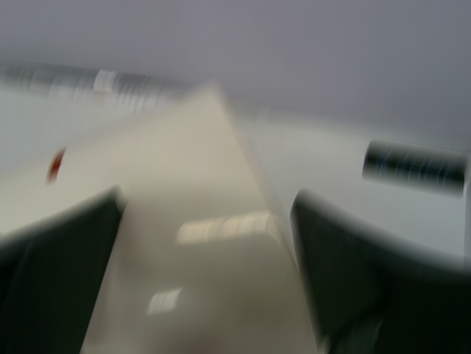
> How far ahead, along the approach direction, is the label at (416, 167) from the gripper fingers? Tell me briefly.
Roughly 6.4 in ahead of the tips.
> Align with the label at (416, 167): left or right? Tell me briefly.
Hmm, right.
